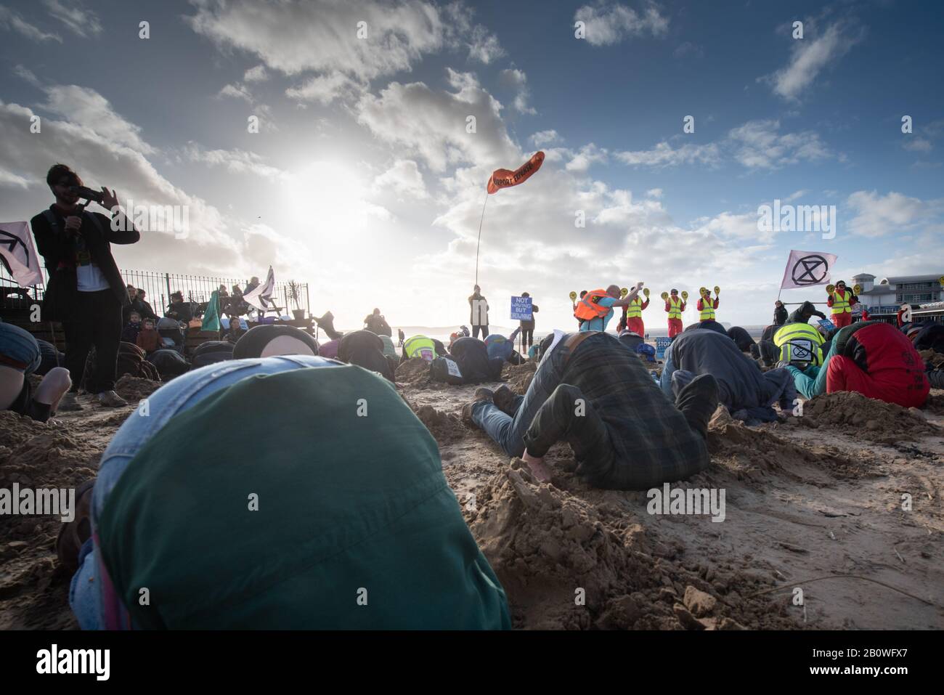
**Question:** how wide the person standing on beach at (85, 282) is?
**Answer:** 0.51 m or so.

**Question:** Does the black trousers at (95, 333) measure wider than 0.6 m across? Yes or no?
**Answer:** no

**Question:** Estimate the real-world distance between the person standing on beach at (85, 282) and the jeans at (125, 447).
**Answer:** That's roughly 3.41 m.

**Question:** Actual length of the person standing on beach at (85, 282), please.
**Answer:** It comes to about 1.63 m.

